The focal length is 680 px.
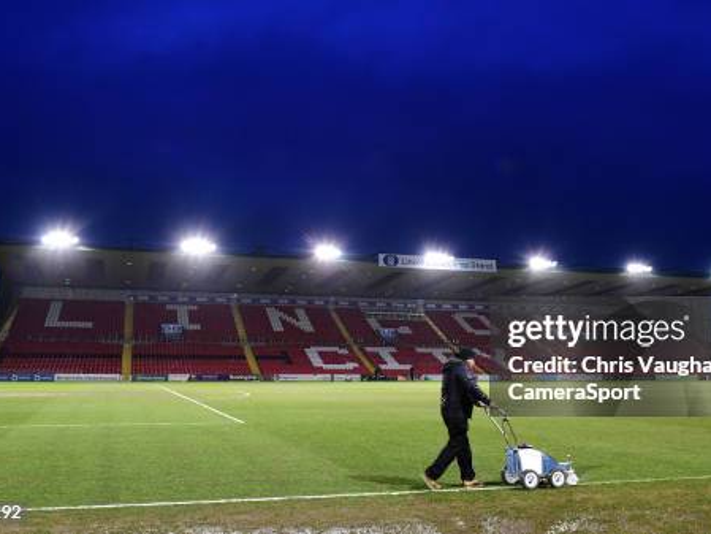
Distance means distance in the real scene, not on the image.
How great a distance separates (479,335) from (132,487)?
66133mm

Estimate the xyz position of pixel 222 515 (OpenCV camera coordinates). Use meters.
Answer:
(-1.39, 2.61, 7.25)

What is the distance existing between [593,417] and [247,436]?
10.6m

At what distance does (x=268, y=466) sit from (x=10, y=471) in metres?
3.69

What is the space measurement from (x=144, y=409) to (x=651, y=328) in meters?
19.2

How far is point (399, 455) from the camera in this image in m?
12.0

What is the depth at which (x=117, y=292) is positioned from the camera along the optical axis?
69.3 m

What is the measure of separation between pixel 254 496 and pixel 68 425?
35.1 feet

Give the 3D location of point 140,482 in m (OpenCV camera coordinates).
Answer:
(-2.85, 2.87, 9.28)

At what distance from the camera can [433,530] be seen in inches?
259

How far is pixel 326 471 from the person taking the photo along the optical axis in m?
10.2

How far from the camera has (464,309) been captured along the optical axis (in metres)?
78.9

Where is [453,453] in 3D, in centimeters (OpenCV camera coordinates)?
(126, 240, 867)

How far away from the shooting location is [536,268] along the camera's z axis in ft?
208

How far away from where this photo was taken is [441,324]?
7484cm

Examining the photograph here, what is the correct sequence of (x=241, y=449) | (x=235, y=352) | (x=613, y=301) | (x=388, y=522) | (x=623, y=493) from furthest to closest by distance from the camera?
(x=613, y=301) > (x=235, y=352) > (x=241, y=449) > (x=623, y=493) > (x=388, y=522)

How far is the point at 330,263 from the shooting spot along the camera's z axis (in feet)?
200

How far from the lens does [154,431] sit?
51.8ft

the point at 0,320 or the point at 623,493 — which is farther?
the point at 0,320

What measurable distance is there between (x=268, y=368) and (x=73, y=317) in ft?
61.2

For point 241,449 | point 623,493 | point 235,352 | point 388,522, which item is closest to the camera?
point 388,522

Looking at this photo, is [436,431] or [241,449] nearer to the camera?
[241,449]

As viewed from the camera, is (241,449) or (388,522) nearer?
(388,522)
